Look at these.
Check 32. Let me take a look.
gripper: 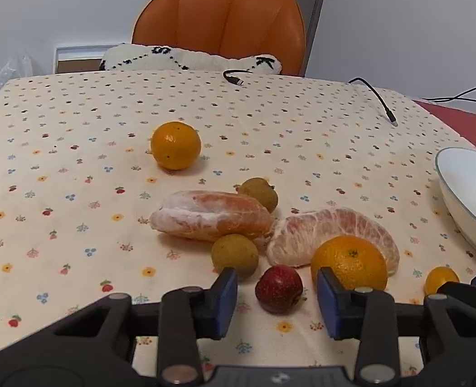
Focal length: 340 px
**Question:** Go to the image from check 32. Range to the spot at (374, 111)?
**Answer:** That's 478mm.

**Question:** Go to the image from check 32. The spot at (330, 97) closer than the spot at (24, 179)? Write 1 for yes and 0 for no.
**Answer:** 0

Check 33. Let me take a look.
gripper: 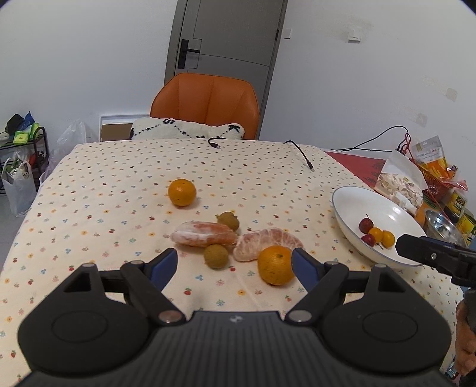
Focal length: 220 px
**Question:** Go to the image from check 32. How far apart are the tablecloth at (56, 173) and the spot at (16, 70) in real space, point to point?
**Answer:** About 1353mm apart.

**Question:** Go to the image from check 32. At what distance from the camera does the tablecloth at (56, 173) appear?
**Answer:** Depth: 237mm.

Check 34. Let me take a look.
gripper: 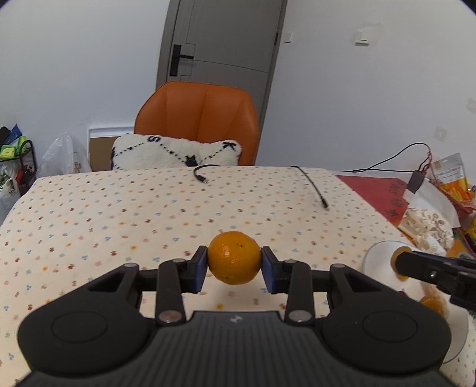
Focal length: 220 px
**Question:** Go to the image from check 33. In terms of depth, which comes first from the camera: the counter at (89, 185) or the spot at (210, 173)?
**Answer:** The closer one is the counter at (89, 185).

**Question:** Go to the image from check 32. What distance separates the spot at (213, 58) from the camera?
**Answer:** That's 825mm.

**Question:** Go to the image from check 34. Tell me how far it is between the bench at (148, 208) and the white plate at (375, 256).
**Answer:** Straight line: 325mm.

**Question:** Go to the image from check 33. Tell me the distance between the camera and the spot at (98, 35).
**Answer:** Roughly 1013mm from the viewpoint.

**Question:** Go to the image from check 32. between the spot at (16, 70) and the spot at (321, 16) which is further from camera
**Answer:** Looks like the spot at (321, 16).

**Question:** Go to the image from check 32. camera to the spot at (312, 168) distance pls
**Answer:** Roughly 299mm from the viewpoint.

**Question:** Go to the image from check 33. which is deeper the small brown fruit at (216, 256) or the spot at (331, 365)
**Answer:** The small brown fruit at (216, 256) is further away.

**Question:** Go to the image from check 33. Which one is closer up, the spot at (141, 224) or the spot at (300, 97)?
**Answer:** Going with the spot at (141, 224).

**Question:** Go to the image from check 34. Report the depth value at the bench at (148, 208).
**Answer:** Roughly 308mm from the viewpoint.

